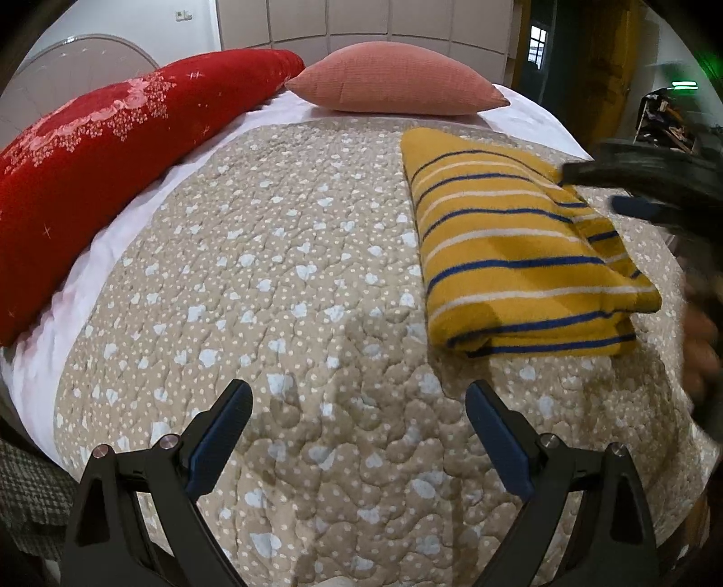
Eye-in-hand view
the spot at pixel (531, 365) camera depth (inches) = 6.3
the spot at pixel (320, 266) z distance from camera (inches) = 8.5
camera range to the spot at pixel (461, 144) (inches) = 8.6
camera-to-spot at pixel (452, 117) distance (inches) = 18.4
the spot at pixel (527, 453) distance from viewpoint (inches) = 2.5
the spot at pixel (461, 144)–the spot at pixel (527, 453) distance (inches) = 10.0
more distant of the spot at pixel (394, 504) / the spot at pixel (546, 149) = spot at pixel (546, 149)
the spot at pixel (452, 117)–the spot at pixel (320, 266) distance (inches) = 19.6
